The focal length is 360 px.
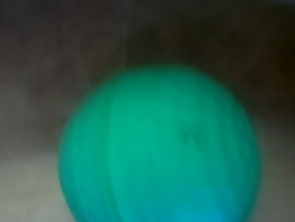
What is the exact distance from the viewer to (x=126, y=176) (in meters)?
0.065

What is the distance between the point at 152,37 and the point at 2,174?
0.051m

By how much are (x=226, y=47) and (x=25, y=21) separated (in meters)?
0.047

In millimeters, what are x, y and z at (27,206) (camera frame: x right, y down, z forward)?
(-31, 25, 89)

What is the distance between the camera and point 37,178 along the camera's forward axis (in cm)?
9.2

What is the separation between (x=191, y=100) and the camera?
0.071 m

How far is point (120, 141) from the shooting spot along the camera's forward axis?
6.7 centimetres

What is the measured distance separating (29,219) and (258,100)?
0.223 ft

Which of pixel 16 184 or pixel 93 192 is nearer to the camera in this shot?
pixel 93 192

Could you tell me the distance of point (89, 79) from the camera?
0.090m

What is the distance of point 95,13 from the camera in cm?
8.1

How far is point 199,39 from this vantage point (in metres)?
0.090

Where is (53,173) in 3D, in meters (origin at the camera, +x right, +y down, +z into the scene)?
(-0.025, 0.016, 0.093)

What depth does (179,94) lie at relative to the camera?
0.072m
